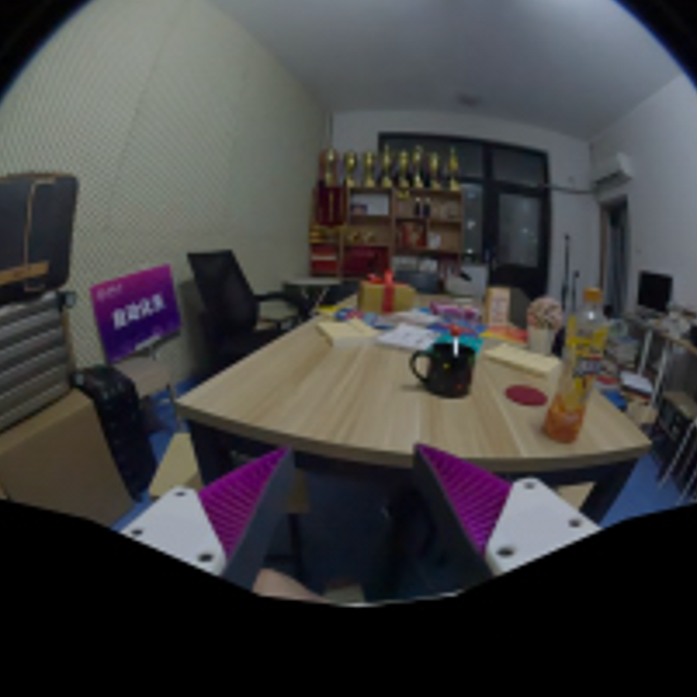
### Let me know the depth of the long light wooden table at pixel column 317, row 403. Use a full sentence.
The photo places the long light wooden table at pixel column 317, row 403 at a depth of 0.48 metres.

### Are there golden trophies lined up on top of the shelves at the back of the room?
Yes, a row of golden trophies stands on top of the shelves.

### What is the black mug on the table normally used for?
Drinking hot beverages

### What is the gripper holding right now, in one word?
Nothing

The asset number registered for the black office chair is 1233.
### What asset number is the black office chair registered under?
The black office chair is registered under asset number 1233.

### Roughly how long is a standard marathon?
A standard marathon is about 42.2 kilometres long.

